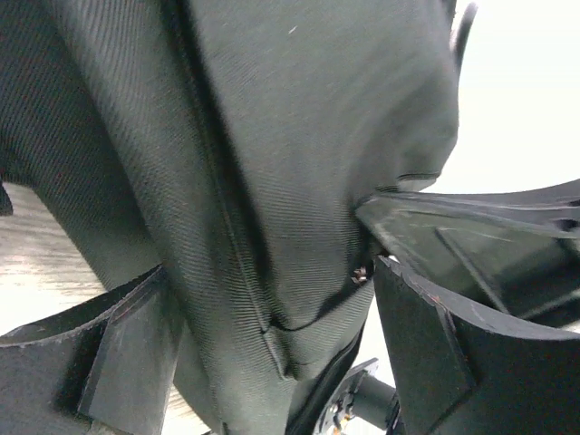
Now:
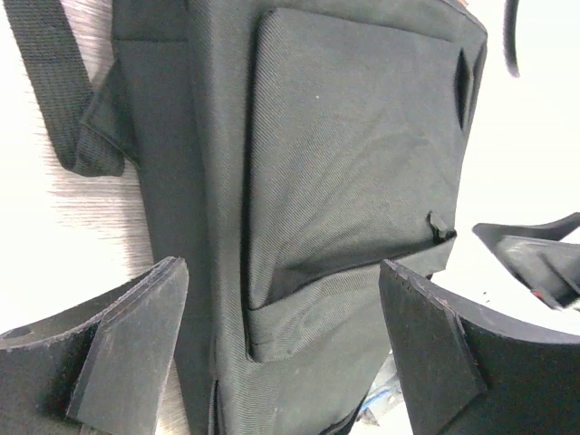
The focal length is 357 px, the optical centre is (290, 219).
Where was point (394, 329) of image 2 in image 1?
on the gripper
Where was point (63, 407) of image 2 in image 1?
on the gripper
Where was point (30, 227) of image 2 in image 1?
out of view
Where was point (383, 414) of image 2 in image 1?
out of view
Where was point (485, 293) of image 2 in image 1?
hidden
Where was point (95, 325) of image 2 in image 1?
on the gripper
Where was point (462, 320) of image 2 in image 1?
on the gripper
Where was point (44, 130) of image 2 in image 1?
out of view
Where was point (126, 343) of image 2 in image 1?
on the gripper
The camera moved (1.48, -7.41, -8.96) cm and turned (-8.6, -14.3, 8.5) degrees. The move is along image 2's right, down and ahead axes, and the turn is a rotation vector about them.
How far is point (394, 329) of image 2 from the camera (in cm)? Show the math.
Same point in image 1: it moves with the camera, so can't triangulate
Depth by eye: about 12.5 cm
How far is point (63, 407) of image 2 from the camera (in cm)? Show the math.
Same point in image 1: it moves with the camera, so can't triangulate
Depth by eye: about 6.7 cm
